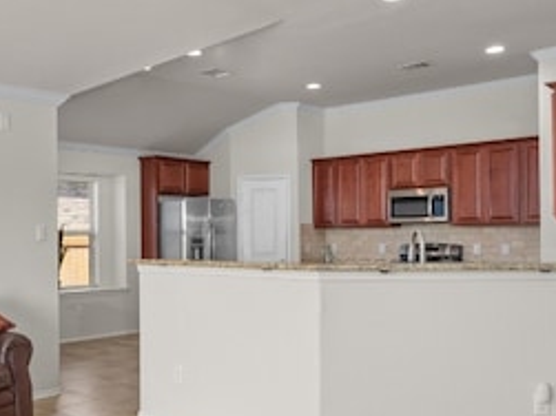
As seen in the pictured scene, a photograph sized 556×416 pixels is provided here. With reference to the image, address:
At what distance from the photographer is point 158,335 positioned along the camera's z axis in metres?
4.52

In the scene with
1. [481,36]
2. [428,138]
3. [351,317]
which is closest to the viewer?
[351,317]

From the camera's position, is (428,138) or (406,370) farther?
(428,138)

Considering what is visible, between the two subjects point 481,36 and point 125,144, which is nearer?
point 481,36

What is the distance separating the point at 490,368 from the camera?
371cm

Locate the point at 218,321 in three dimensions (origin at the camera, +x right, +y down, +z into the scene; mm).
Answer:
(-393, 722, 4148)

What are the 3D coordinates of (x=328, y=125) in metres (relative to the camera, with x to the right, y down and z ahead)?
(0.56, -0.99, 8.29)

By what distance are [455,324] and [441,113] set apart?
4.16 m

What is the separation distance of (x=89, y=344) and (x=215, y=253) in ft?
6.36

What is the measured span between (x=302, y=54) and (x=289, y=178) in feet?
7.94

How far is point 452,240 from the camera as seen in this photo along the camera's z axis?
7461 mm

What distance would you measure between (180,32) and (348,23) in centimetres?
128

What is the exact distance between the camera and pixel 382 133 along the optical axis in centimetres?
785

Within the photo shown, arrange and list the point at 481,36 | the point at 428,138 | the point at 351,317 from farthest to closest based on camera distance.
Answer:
the point at 428,138, the point at 481,36, the point at 351,317

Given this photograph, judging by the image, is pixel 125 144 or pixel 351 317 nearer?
pixel 351 317

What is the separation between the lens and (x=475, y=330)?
3698 mm

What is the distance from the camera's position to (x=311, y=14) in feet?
14.9

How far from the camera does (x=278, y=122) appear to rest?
805 cm

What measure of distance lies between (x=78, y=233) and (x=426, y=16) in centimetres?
514

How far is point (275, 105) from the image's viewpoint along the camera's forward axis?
26.2ft

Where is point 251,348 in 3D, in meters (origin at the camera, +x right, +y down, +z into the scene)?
(-0.18, 0.85, 3.96)

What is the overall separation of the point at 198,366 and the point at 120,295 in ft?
14.6

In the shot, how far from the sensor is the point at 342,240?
827 centimetres
